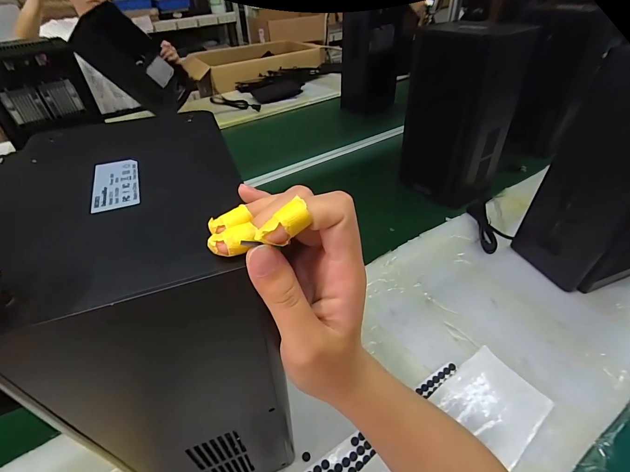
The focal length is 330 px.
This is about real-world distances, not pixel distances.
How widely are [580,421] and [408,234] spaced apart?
1.274ft

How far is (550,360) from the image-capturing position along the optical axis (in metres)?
0.476

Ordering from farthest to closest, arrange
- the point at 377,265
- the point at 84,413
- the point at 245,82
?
the point at 245,82
the point at 377,265
the point at 84,413

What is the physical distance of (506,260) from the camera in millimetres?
622

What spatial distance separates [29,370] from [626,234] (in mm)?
793

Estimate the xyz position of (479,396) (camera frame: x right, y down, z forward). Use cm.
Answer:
(21.8, 21.3, 43.9)

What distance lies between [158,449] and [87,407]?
0.097 m

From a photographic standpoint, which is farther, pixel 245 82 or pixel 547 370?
pixel 245 82

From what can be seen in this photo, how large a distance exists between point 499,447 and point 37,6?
1624mm

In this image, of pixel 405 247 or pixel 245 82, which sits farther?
pixel 245 82

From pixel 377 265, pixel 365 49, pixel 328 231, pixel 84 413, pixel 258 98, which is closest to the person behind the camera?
pixel 328 231

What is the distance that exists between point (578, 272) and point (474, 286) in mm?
168

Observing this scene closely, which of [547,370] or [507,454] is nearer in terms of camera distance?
[507,454]

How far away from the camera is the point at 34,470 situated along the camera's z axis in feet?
1.264

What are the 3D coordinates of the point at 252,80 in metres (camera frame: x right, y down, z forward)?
(-0.294, -0.739, 1.565)

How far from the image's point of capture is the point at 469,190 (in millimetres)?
757

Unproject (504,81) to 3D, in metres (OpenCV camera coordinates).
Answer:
(0.367, -0.301, 0.642)

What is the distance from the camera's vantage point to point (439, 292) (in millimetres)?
585

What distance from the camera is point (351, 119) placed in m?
1.321

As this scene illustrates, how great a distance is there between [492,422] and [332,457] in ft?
0.665

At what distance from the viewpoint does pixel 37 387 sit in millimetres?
319

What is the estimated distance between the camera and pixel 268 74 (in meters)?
1.588

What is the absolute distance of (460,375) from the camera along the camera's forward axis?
46.0 cm
